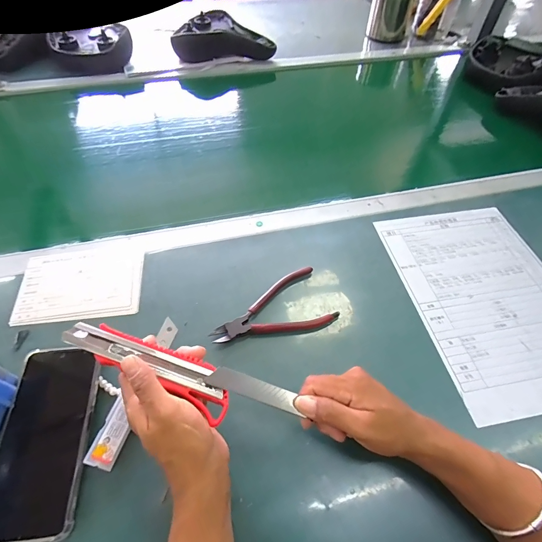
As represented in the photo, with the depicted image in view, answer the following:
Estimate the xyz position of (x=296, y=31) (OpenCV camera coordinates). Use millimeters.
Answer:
(77, -728, 1011)

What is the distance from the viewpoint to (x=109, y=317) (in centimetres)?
39.2

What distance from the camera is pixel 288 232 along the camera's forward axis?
1.595 feet

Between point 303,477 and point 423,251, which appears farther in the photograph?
point 423,251

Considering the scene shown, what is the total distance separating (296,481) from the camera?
0.30 m

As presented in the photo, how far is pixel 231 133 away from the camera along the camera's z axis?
664 millimetres

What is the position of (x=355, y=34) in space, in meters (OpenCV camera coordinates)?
(0.252, -0.704, 0.990)

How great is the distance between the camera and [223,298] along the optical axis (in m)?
0.41

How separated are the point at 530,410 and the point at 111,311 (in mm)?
487

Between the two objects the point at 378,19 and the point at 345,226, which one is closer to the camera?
the point at 345,226

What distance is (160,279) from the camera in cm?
42.9

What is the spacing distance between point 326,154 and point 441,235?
929mm

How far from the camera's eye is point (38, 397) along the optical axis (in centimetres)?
37.5

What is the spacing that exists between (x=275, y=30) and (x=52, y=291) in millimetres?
1050

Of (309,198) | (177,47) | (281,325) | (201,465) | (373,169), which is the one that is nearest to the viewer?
(201,465)

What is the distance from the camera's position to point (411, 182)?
1.25 m

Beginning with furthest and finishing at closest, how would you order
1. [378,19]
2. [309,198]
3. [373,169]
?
1. [309,198]
2. [373,169]
3. [378,19]

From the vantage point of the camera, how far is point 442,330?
39.3cm

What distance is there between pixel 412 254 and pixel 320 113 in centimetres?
93.4

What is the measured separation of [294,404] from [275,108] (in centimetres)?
118.3

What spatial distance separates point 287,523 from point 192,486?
110 mm

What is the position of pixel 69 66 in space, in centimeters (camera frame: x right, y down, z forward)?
(-49.6, -50.3, 81.2)

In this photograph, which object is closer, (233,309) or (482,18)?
(233,309)
